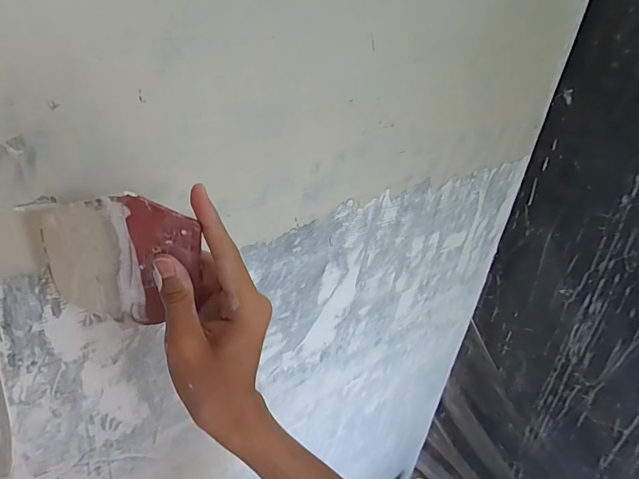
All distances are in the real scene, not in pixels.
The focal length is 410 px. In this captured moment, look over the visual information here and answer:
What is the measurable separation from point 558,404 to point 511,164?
0.638 metres

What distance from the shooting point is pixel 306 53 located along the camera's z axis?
354mm

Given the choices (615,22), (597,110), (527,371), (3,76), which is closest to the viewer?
(3,76)

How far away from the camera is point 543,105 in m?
0.758

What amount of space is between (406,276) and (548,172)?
16.61 inches

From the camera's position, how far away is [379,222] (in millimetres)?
539

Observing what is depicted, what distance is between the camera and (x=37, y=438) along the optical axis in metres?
0.308

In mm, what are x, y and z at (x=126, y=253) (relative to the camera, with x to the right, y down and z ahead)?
(-120, 9, 243)

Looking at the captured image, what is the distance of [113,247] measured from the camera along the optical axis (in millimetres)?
240

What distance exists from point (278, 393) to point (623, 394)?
2.583 feet

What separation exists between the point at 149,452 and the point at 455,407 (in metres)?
1.123

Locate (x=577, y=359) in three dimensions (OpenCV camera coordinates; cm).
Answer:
(56.3, 26.5, 94.9)

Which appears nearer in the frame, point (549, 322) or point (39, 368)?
point (39, 368)

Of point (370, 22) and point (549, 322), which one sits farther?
point (549, 322)

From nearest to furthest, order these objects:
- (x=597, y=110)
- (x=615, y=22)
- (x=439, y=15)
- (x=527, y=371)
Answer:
1. (x=439, y=15)
2. (x=615, y=22)
3. (x=597, y=110)
4. (x=527, y=371)

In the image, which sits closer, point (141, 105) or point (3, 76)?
point (3, 76)

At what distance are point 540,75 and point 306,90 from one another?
0.514m

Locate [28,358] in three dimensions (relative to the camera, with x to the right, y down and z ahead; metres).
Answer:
(-0.212, 0.087, 0.278)

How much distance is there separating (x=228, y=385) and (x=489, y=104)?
0.553 meters

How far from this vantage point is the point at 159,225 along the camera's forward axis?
23.3 cm

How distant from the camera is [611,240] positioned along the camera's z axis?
822 millimetres

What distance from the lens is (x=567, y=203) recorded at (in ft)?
2.781

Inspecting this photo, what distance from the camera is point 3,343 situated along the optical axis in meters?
0.261
